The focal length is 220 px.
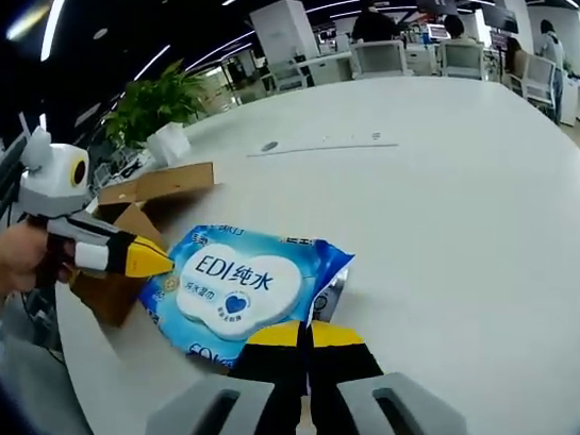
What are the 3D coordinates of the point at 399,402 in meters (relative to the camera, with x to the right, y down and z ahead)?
(0.031, 0.055, 0.043)

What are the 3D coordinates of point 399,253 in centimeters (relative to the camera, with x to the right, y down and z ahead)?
(9.5, 3.1, 17.6)

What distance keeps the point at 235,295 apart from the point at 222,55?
6.500 meters

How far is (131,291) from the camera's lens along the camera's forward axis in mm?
242

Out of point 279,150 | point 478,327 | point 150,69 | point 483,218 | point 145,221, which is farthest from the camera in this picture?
point 150,69

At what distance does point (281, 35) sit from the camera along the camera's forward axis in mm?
3904

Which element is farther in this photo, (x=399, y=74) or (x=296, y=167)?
(x=399, y=74)

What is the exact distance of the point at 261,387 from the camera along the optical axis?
0.056 metres

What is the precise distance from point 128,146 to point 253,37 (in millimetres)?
5464

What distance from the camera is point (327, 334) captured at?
9.0 cm

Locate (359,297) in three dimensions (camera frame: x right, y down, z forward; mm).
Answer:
(54, 63, 162)

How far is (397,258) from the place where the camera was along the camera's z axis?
17.3 cm

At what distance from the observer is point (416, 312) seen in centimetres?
13.5

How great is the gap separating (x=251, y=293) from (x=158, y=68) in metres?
6.777

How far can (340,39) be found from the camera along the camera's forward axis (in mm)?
3841

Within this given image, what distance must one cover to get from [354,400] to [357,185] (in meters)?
0.242

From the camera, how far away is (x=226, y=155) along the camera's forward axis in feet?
1.656

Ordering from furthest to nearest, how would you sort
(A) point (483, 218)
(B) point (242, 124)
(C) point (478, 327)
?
1. (B) point (242, 124)
2. (A) point (483, 218)
3. (C) point (478, 327)

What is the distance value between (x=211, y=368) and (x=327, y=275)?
134 mm

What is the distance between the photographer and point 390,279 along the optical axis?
0.163m

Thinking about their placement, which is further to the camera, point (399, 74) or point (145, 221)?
point (399, 74)

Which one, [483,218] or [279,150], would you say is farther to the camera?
[279,150]

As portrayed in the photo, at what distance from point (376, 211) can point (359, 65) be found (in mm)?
1929
